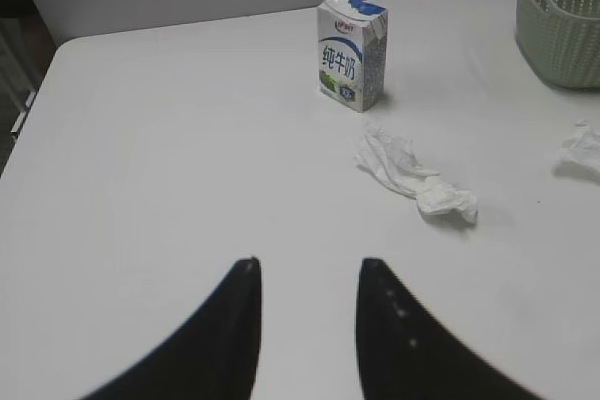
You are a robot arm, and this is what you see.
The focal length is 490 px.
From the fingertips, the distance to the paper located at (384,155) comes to 14.9 inches.
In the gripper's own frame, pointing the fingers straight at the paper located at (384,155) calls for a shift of 3.1 inches to the right and 3.5 inches down.
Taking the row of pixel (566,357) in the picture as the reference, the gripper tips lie above it.
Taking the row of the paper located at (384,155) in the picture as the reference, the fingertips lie below it.
